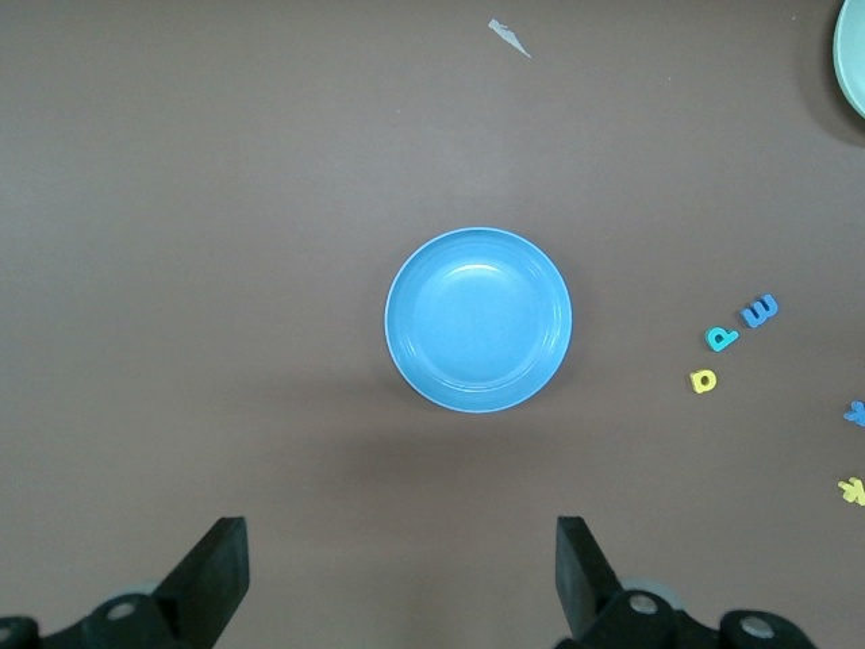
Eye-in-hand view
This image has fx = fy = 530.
Expressed in the hand's own frame, the displacement to the blue plate @ <479, 304> is 5.5cm to the right, 5.4cm up and 41.0cm forward.
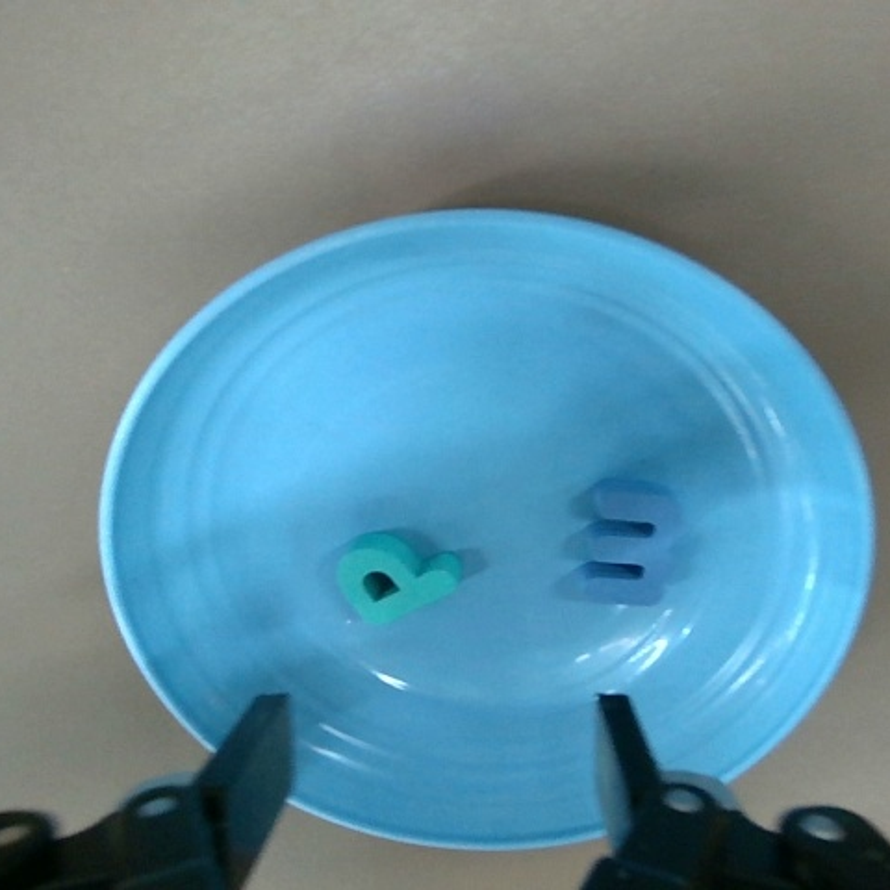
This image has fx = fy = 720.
Expressed in the hand's own frame, the displacement to the blue plate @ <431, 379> is 0.4cm to the left, 7.9cm up and 2.3cm forward.
